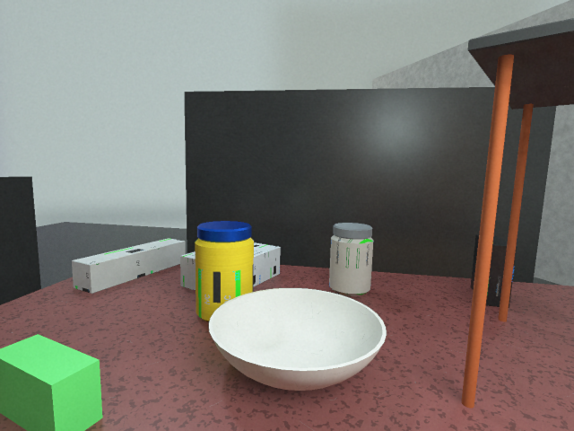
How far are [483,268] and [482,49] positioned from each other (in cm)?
14.8

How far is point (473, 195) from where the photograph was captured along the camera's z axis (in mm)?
798

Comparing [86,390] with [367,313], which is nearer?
[86,390]

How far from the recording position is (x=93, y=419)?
229 millimetres

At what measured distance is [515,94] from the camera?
1.077 ft

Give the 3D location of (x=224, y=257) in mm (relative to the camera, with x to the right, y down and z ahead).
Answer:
(-69, 46, 363)

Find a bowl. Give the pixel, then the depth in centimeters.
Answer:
[297, 337], 34.6 centimeters

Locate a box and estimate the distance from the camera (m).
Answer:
[126,264], 0.506 m

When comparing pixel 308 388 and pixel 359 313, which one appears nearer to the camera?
pixel 308 388

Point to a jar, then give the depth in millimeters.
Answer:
(351, 259), 462 millimeters

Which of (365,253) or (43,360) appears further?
(365,253)

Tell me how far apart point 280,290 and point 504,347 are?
243 millimetres

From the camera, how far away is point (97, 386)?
0.753 ft

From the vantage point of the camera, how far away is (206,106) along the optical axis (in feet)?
2.884

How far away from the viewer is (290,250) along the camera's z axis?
893 millimetres

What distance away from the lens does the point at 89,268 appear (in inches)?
17.94

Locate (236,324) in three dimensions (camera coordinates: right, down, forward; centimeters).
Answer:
(-5.1, 10.9, 33.1)

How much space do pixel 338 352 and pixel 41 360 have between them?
0.239m

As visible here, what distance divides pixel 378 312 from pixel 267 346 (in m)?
0.167

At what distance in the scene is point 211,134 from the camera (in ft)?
2.911
